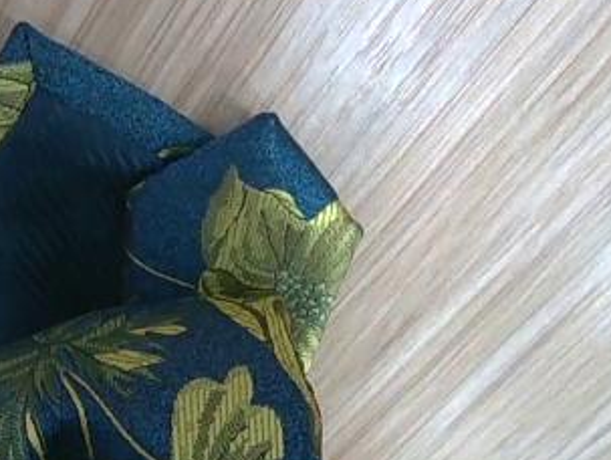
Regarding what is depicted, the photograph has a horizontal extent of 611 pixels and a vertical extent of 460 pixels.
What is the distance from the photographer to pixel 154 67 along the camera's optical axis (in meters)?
0.113

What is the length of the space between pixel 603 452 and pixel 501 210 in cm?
6.6

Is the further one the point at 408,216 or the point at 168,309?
the point at 408,216

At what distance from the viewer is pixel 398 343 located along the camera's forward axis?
0.477 ft

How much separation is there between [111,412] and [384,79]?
6.4cm

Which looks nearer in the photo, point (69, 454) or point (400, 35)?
point (69, 454)

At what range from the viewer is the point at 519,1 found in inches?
4.74

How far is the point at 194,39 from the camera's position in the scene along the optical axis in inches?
4.44

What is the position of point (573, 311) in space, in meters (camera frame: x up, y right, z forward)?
(-0.015, 0.047, 0.149)

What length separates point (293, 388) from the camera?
0.315ft

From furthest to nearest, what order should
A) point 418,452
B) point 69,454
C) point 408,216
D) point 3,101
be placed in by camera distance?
point 418,452 → point 408,216 → point 3,101 → point 69,454

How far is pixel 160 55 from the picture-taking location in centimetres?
11.3

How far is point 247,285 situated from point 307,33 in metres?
0.036

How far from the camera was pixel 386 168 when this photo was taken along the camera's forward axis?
5.06 inches

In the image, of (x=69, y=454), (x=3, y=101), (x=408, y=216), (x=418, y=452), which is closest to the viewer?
(x=69, y=454)

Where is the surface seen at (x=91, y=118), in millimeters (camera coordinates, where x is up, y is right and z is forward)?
(16, -30, 112)

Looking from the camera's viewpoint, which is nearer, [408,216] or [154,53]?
[154,53]

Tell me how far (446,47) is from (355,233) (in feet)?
0.097

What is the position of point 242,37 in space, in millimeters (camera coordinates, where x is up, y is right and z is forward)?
(27, -9, 114)

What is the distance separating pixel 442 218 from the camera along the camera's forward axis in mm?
135

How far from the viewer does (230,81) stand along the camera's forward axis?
0.383 ft

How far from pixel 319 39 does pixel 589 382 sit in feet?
0.286

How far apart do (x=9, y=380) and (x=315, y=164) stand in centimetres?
5.8
